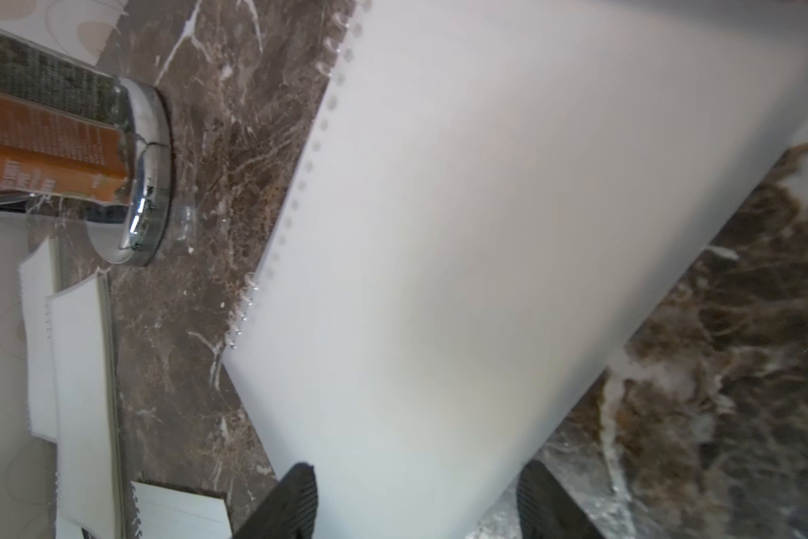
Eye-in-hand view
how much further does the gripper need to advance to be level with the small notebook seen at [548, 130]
about 5.9 cm

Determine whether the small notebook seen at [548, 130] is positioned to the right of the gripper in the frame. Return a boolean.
true

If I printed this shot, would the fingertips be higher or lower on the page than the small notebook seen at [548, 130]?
lower

